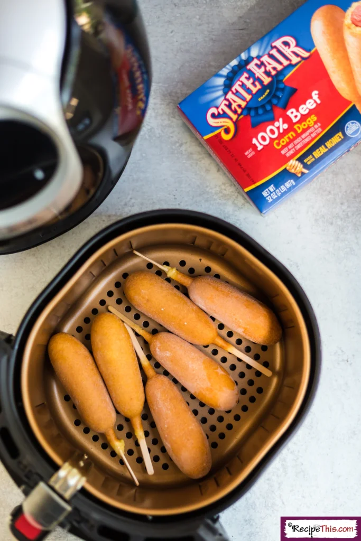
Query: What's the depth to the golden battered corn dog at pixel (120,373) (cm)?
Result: about 56.1 cm
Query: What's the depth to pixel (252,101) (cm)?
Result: about 59.2 cm
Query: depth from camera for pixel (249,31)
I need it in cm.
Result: about 62.8 cm
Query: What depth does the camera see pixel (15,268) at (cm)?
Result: about 60.7 cm
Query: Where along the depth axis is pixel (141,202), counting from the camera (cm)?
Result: about 61.8 cm
